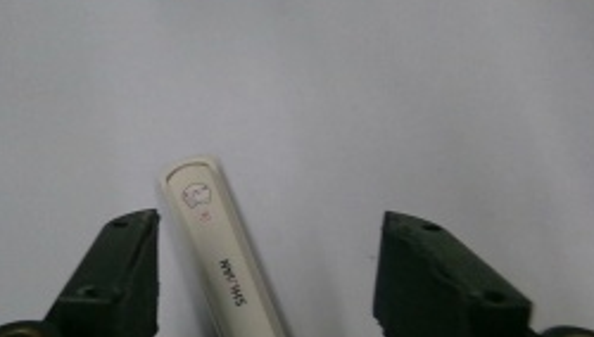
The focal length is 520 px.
1. What distance is there between point (x=191, y=105) and point (x=283, y=198)?
[a] 2.0cm
[b] 4.0cm
[c] 2.8cm
[b] 4.0cm
2. please estimate depth for point (x=464, y=276)
[a] 7.6cm
[b] 12.5cm
[c] 33.9cm
[d] 20.6cm
[a] 7.6cm
3. From the camera's point of view, which is nearer: point (x=402, y=283) or point (x=257, y=316)?
[a] point (x=402, y=283)
[b] point (x=257, y=316)
[a] point (x=402, y=283)
